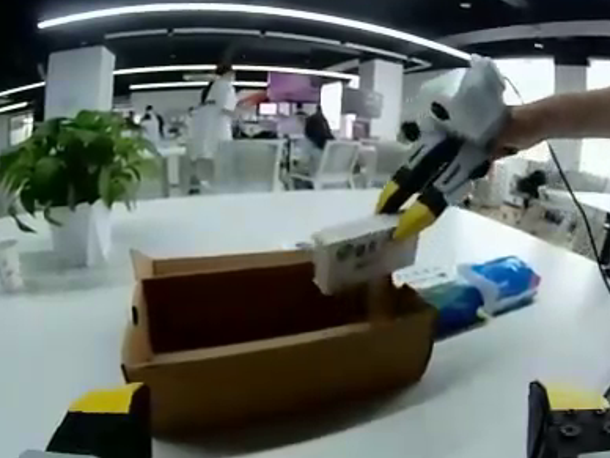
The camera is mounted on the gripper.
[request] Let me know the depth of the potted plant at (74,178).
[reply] 49.6cm
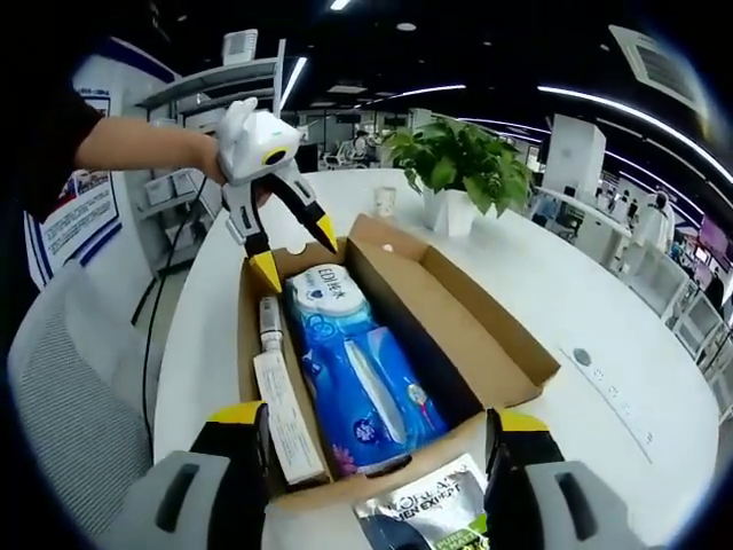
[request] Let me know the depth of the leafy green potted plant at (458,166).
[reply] 45.6cm
